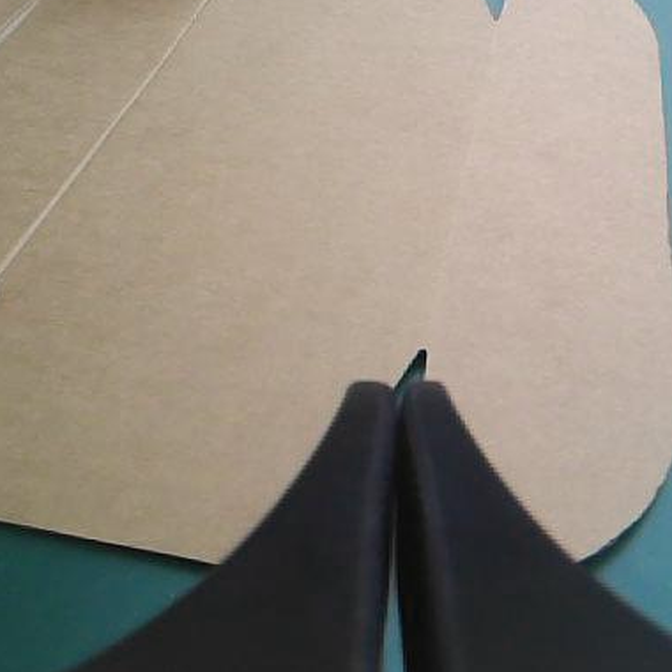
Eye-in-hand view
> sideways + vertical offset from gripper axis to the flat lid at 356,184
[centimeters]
left: 1.7 centimeters, down: 6.3 centimeters
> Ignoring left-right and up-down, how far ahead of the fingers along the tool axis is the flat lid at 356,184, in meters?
~0.296 meters
